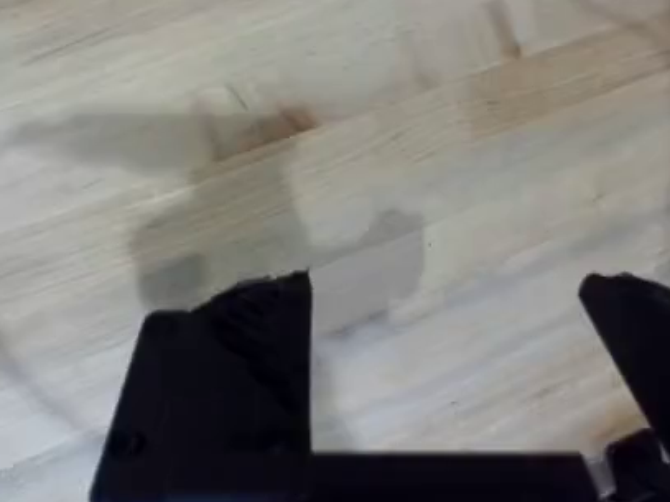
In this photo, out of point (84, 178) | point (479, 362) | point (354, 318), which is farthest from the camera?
point (479, 362)

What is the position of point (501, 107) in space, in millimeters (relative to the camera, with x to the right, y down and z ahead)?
(122, -105, 443)

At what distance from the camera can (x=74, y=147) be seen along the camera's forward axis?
36.6cm

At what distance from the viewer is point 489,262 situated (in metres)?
0.454

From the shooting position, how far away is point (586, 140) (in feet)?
1.529

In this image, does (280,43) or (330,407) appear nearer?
(280,43)

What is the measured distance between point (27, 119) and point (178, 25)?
0.110m

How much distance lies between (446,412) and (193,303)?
207mm

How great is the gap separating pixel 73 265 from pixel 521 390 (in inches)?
13.39

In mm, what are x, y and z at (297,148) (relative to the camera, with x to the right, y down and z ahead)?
(-26, -69, 405)

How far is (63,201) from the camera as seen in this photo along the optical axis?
368mm

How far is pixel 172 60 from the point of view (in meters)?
0.377

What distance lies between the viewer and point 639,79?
0.473 metres

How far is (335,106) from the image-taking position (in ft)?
1.341

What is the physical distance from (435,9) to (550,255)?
0.203 meters

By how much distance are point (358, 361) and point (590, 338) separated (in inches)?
7.56

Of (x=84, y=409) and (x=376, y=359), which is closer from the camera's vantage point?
(x=84, y=409)

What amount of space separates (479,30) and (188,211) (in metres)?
0.243

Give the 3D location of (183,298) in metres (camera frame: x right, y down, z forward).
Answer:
(-0.101, 0.032, 0.395)

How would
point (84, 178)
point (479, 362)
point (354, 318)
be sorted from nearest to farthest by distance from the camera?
1. point (84, 178)
2. point (354, 318)
3. point (479, 362)

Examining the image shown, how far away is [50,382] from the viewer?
1.238 ft

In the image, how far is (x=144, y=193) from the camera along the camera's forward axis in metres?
0.381

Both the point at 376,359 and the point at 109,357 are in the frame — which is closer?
the point at 109,357
